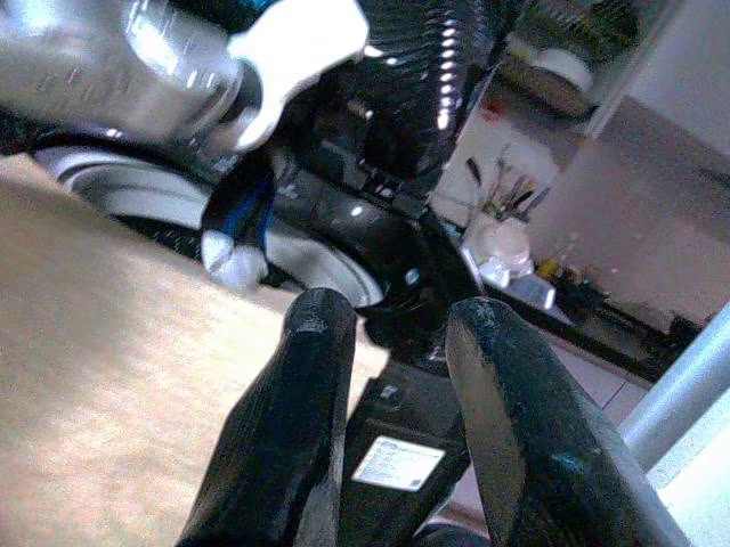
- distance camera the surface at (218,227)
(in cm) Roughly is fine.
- 33 centimeters
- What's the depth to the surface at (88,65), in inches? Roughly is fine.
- 7 inches
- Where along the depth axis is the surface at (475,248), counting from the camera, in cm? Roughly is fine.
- 118 centimeters
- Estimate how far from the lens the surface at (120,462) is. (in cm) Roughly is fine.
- 33 centimeters
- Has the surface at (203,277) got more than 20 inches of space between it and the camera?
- No
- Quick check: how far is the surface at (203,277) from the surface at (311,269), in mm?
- 401 millimeters
